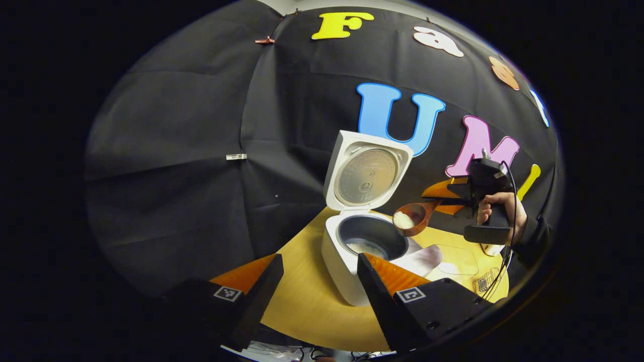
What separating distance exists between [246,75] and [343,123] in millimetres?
503

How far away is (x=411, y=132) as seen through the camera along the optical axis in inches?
19.68

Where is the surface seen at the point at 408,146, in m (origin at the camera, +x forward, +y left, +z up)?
(0.529, -0.323, 0.169)

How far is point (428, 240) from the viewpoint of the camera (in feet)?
1.92

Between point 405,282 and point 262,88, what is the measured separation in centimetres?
81.0

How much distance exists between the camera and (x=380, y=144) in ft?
1.14

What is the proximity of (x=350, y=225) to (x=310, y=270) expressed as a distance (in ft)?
0.61

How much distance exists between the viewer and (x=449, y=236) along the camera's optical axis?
0.60 metres

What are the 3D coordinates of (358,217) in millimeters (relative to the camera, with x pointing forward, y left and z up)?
(458, -105, -107)

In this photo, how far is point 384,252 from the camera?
1.444 ft

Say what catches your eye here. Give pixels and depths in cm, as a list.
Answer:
- white rice cooker (342, 266): 30.0 cm
- dark inner pot (373, 236): 48.2 cm
- wooden table (307, 306): 26.6 cm

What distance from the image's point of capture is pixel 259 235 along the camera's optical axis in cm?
77.9

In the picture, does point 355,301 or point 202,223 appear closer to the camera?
point 355,301

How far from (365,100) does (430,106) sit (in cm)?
24.9

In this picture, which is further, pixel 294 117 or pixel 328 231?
pixel 294 117

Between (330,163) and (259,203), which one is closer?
(330,163)

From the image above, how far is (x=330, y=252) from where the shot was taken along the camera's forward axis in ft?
1.22

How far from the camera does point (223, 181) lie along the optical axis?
22.60 inches
